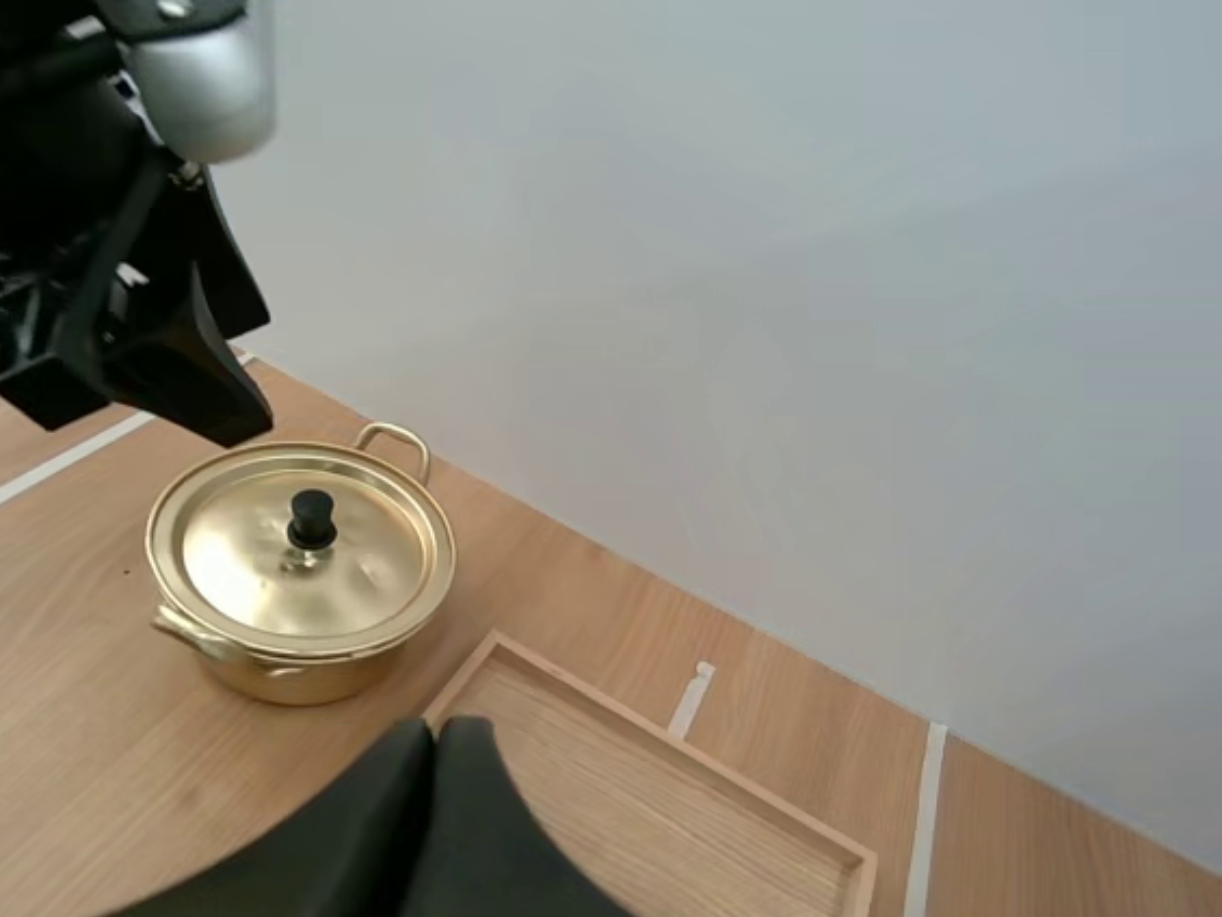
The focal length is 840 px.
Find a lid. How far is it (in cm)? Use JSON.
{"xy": [301, 550], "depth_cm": 46.4}
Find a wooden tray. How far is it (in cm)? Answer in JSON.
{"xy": [719, 864], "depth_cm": 46.2}
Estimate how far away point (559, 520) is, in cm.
65.4
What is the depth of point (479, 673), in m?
0.516
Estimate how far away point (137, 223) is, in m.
0.223
